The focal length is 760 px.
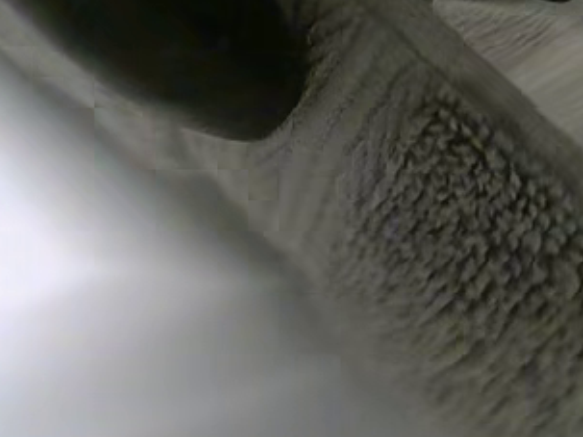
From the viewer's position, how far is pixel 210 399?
23.3 cm

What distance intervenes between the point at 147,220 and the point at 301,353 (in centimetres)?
6.6

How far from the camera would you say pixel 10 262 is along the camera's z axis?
239 mm

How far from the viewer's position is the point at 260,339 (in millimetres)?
244

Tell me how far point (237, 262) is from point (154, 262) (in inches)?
1.05

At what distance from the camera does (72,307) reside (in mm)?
236

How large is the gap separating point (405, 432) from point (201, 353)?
69 millimetres

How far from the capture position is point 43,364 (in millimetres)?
226

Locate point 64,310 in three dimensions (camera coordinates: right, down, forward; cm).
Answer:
(-6.9, 2.8, 23.5)

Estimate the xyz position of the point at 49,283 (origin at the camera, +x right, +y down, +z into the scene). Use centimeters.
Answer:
(-7.4, 2.0, 23.8)

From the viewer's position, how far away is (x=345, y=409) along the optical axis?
0.241 metres

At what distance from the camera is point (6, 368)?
0.732ft

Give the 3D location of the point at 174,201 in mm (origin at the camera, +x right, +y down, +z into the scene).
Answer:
(-39, -6, 258)

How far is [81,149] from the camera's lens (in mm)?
260

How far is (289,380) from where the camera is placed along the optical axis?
24.1 centimetres
